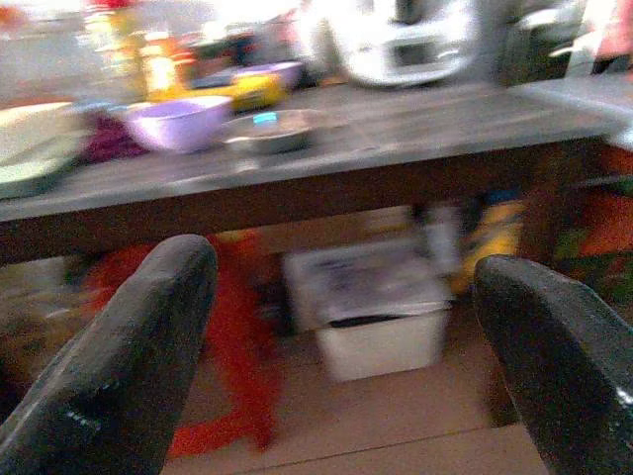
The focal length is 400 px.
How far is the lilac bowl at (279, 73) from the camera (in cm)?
98.2
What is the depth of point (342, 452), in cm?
92.3
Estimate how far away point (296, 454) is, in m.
0.934
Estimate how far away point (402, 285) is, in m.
1.021
